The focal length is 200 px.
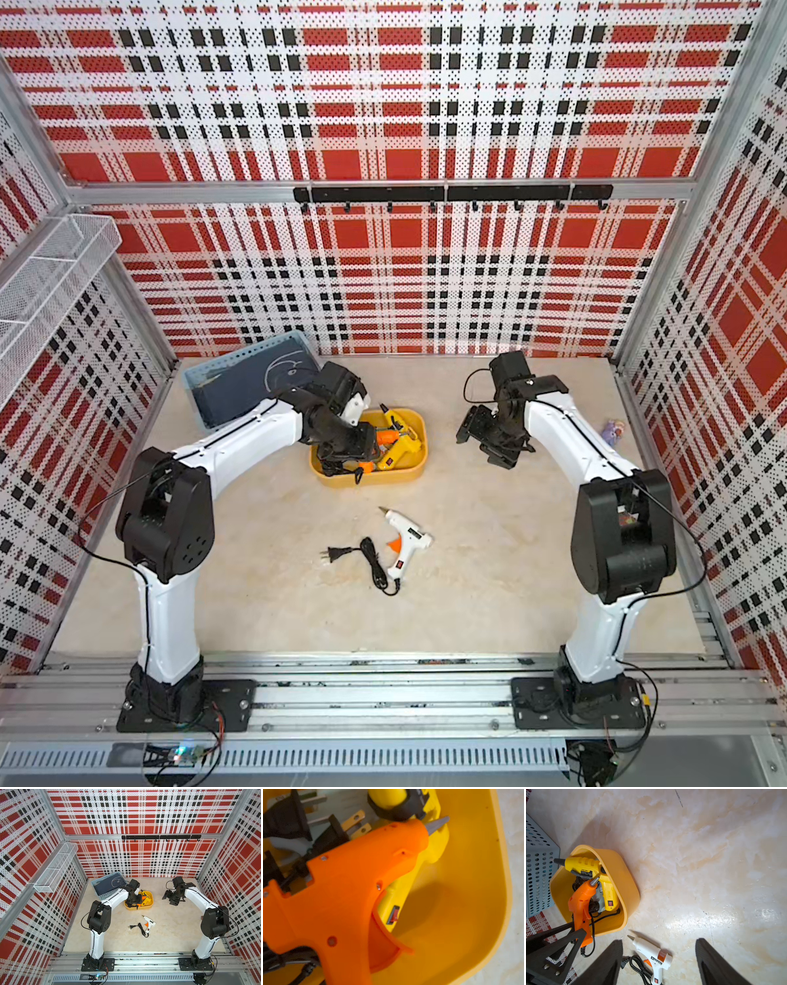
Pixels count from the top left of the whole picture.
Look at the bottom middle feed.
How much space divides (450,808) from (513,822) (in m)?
0.12

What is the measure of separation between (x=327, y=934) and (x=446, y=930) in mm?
134

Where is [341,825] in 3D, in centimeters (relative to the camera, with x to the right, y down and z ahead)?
(-3.5, -3.8, 12.6)

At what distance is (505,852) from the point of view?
0.524 ft

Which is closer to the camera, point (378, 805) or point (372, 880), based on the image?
point (372, 880)

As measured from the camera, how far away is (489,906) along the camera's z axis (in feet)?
0.57

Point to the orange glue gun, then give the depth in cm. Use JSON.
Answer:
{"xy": [341, 901], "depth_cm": 9.0}

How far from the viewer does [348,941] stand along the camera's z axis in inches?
3.38

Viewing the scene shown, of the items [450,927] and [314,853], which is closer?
[314,853]

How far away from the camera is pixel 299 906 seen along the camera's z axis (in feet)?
0.28

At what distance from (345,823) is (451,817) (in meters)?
0.09

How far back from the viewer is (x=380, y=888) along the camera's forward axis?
10.1 cm

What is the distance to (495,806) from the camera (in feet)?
0.50

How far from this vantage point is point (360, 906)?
0.09 metres

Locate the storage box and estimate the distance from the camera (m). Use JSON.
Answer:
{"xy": [483, 870], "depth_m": 0.170}

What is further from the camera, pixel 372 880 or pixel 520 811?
pixel 520 811

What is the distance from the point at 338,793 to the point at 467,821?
0.328ft

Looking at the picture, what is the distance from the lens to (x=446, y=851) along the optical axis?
0.618 ft

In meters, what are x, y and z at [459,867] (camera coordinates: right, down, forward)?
(0.056, -0.016, 0.185)
